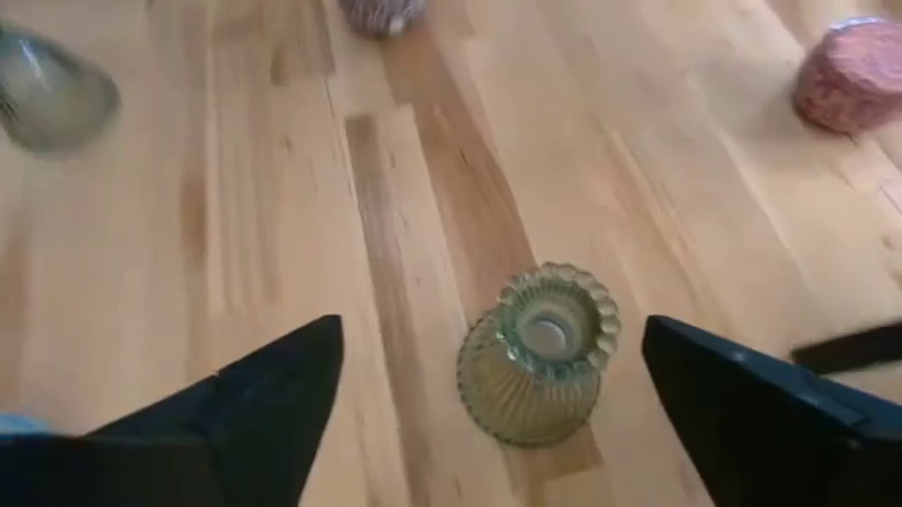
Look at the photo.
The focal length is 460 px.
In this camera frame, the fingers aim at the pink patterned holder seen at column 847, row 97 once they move up.
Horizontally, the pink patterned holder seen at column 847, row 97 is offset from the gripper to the right.
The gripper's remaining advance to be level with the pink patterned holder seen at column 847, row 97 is 165 mm.
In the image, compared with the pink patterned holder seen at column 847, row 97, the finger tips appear lower.
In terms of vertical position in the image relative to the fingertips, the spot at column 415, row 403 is further down.
